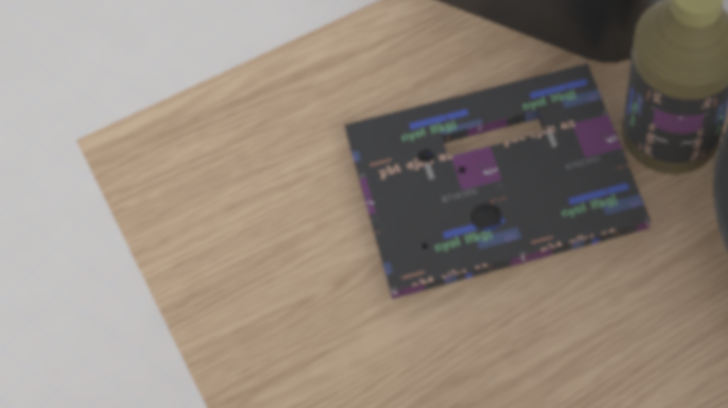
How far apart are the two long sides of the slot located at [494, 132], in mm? 17
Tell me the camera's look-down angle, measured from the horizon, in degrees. 62
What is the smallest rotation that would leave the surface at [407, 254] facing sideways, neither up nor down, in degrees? 90
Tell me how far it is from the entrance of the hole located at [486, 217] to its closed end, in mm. 10
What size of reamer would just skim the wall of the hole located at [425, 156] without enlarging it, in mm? 11
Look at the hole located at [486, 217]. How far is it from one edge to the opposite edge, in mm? 21
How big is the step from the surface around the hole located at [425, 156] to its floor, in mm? 7
